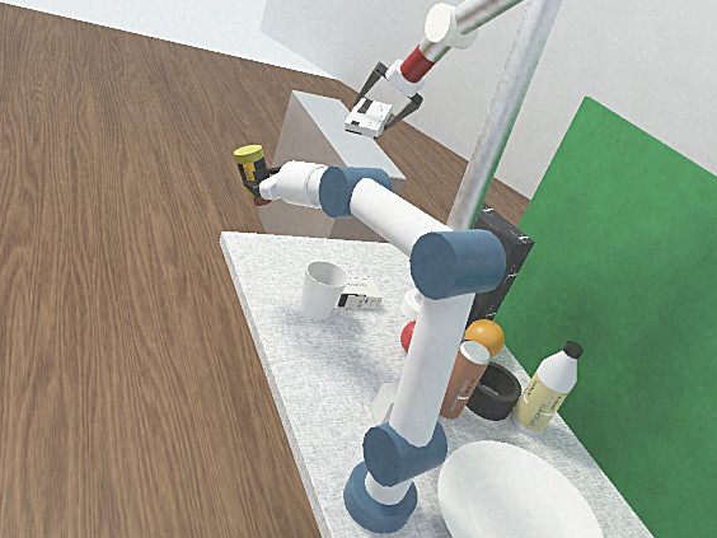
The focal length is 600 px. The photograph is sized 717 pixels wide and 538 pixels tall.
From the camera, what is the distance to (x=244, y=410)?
1.968 m

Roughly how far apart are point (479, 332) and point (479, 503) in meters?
0.349

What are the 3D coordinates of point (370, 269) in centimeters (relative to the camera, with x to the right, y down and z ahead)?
(2.7, 0.0, 131.4)

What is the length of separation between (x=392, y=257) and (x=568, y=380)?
1.793 feet

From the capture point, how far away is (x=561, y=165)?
1456 mm

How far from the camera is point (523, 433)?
101.8 cm

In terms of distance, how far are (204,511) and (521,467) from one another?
1.023 m

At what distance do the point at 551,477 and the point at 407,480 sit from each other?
319mm

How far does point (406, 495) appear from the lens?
0.795m

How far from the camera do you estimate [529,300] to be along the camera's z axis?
1.537 m

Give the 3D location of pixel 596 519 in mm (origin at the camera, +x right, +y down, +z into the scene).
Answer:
(369, 388, 908)

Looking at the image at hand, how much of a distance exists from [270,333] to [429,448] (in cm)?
39.7

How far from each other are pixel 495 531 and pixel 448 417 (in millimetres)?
201

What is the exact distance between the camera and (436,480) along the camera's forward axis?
0.878 m

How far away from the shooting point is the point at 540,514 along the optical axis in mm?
878

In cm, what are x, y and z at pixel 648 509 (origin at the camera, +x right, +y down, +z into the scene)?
(60.2, 49.9, 120.9)

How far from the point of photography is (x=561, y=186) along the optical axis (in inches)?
57.22

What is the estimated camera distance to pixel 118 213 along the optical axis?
2.663m
